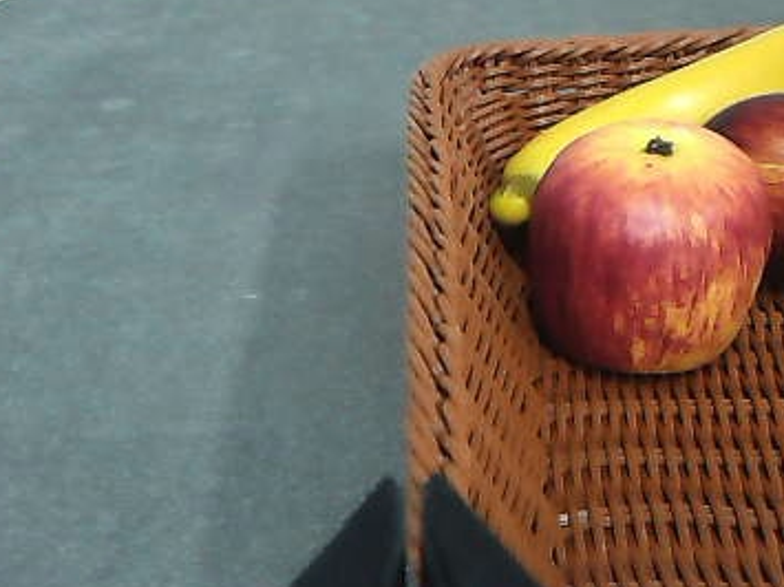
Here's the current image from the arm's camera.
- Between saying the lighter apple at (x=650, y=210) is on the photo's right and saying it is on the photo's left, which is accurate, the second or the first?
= the first
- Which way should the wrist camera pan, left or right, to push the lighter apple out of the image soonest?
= left
